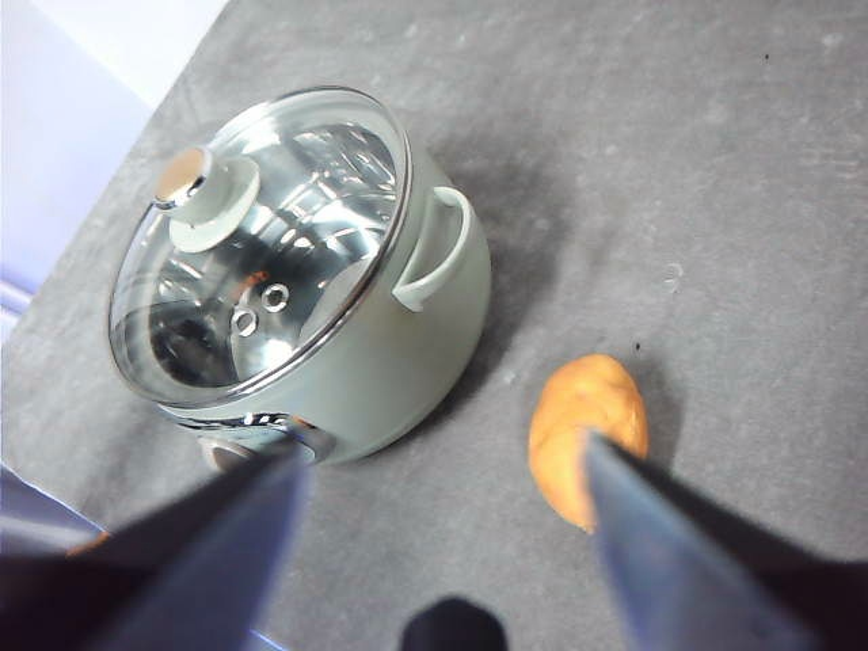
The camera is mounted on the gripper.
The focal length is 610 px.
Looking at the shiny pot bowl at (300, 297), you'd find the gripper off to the right in this shot.
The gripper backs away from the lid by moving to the right.
